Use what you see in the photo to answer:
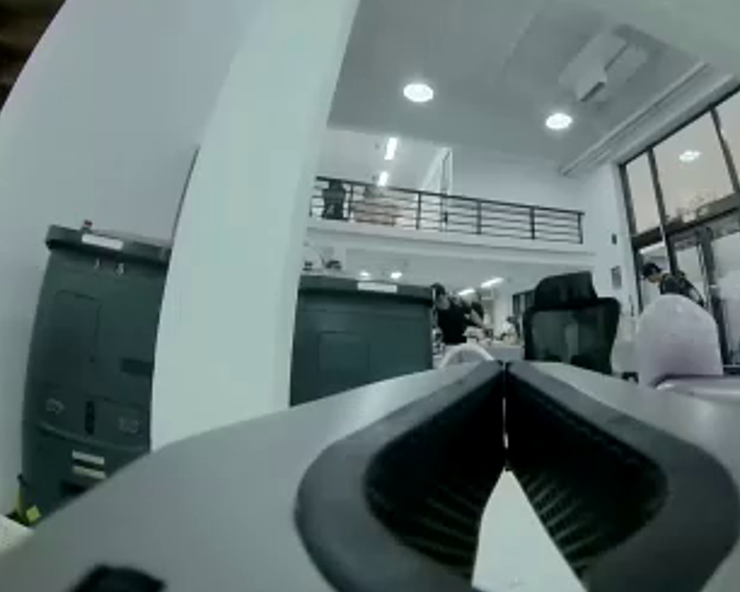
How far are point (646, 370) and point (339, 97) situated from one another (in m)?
6.608

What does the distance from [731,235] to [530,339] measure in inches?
182.94

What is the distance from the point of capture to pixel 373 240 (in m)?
6.078

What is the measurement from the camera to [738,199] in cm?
316.7

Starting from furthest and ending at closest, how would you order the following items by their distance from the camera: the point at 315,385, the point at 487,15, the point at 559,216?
the point at 559,216 > the point at 487,15 > the point at 315,385

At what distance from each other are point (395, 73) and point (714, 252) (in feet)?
18.773

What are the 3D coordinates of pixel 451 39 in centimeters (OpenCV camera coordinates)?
(91.4, -348.7, 412.8)

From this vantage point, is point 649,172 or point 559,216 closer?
point 649,172

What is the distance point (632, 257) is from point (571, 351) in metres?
5.435

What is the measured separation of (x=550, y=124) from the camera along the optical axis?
5359mm

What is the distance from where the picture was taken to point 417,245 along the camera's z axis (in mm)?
6115

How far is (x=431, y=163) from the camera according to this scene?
647.6cm

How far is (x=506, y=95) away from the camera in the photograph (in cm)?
493.6

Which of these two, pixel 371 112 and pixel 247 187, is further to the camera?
pixel 371 112

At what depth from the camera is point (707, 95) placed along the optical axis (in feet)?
10.175

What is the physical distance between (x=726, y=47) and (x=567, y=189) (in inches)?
232.41

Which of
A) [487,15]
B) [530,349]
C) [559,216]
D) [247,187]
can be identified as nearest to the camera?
[247,187]

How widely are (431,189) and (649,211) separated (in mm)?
4049

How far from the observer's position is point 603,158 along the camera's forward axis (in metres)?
5.451

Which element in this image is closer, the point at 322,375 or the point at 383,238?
the point at 322,375

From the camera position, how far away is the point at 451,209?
20.731ft

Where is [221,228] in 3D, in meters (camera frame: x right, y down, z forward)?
(-0.273, -0.111, 0.682)

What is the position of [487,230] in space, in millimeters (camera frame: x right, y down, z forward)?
(2064, -1128, 6281)
